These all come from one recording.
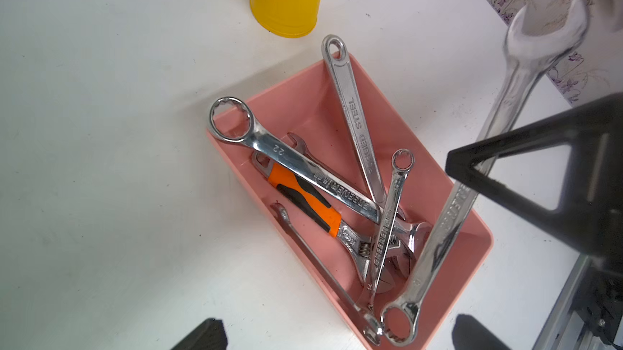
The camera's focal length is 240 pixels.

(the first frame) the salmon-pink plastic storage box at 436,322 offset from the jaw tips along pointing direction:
6.8 cm
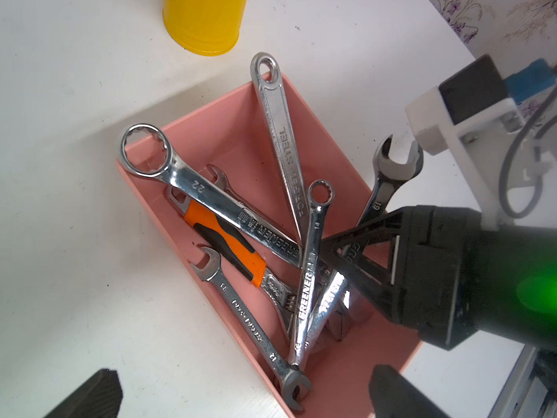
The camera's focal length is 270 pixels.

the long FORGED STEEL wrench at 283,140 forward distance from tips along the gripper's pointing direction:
17.2 cm
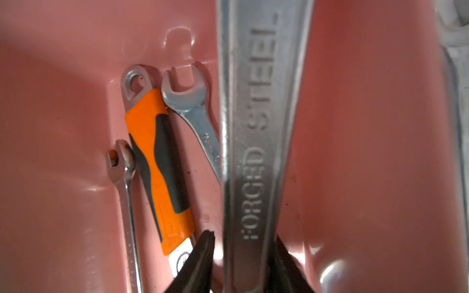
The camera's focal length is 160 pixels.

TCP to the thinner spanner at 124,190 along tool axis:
3.0 cm
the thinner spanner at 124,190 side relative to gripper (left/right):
Left
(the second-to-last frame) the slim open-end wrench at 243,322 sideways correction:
Left: 0.4 cm
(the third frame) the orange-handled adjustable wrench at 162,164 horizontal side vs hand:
Left
